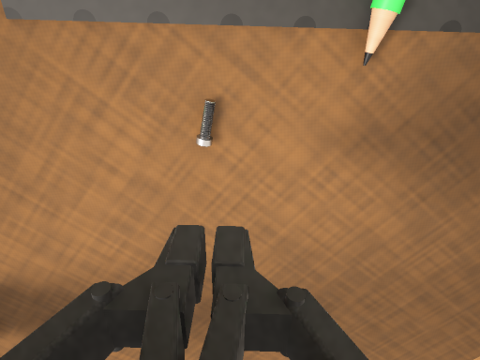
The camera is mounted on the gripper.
What lateral offset separates the bolt from the gripper's fingertips?
=> left 0.010 m
How far does the surface at (92, 275) sit from the gripper fingertips?
A. 0.290 m B. 0.171 m
=> B
Depth estimate for the bolt, please.
A. 0.314 m B. 0.592 m C. 1.117 m D. 0.166 m
=> D
how far to the surface at (105, 220) from the fingertips
A. 0.018 m B. 0.035 m C. 0.068 m D. 0.132 m
=> D
Along the tool's pointing axis, how far past the tip is the surface at (166, 91)?
A. 0.088 m B. 0.222 m C. 0.140 m D. 0.354 m
=> A
Move the jaws to point at the surface at (166, 91): how far each way?
A. left 0.032 m, up 0.029 m B. left 0.032 m, down 0.029 m C. right 0.032 m, down 0.029 m D. right 0.032 m, up 0.029 m
=> A
